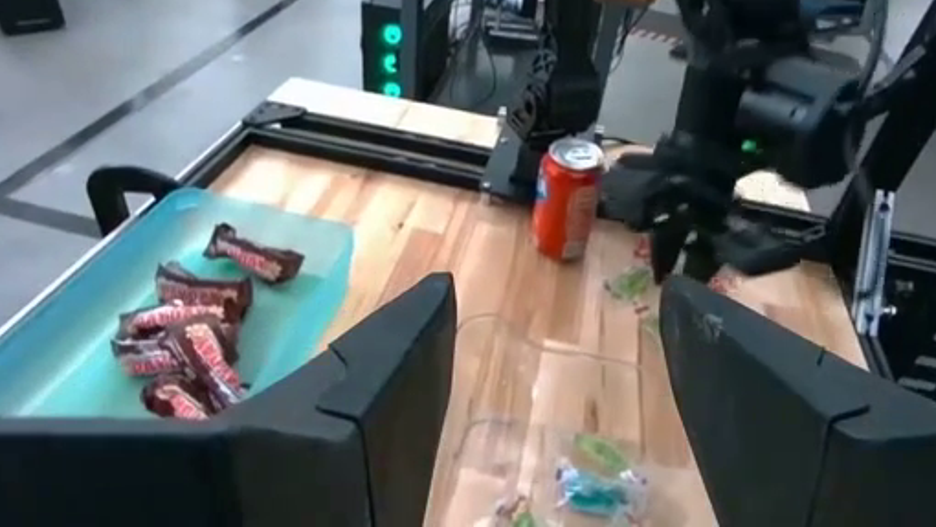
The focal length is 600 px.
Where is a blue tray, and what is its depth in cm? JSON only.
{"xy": [48, 373], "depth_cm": 45.7}
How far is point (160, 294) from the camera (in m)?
0.522
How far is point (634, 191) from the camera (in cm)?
44.5
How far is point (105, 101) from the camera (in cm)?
240.4
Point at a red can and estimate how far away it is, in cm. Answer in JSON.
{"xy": [562, 215], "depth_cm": 61.2}
